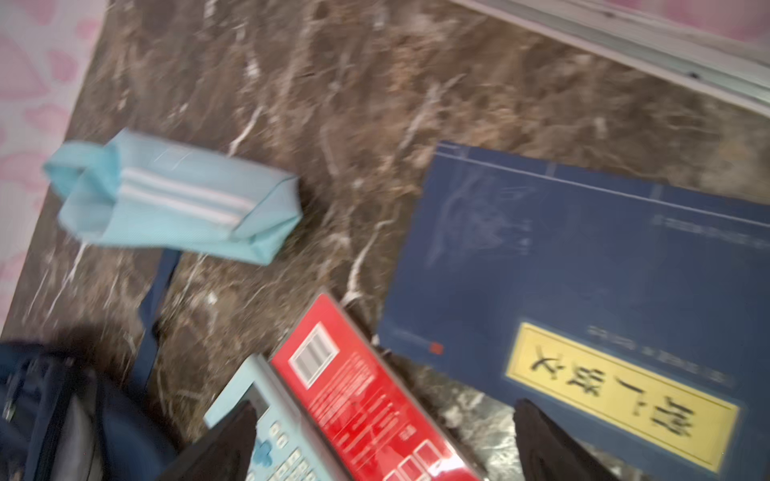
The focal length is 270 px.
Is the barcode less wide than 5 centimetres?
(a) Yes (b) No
(a) Yes
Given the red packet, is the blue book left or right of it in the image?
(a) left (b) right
(b) right
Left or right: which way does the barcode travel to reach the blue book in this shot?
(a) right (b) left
(a) right
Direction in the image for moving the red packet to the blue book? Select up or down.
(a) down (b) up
(b) up
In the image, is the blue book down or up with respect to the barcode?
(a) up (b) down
(a) up
